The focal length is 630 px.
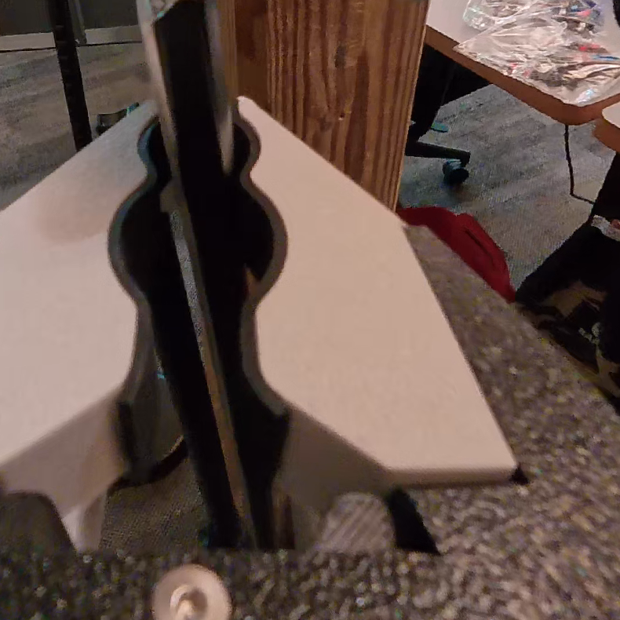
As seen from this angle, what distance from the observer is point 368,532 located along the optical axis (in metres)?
0.066

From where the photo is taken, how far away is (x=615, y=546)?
2.76 inches

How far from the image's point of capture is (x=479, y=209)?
1.844 metres

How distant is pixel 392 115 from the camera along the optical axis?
1.895 feet

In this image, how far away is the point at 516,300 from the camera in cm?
117.8
